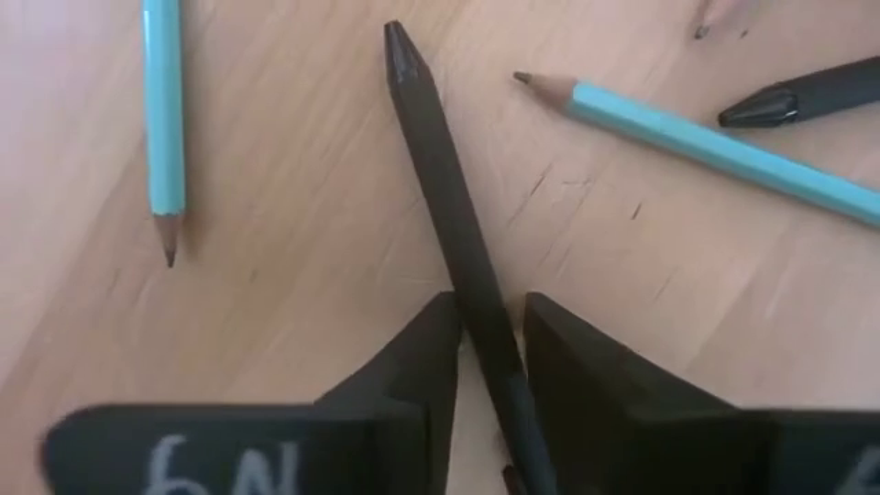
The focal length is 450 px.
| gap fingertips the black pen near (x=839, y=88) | 8.4 centimetres |
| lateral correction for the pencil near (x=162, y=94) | left |
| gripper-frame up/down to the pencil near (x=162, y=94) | 5.3 centimetres up |
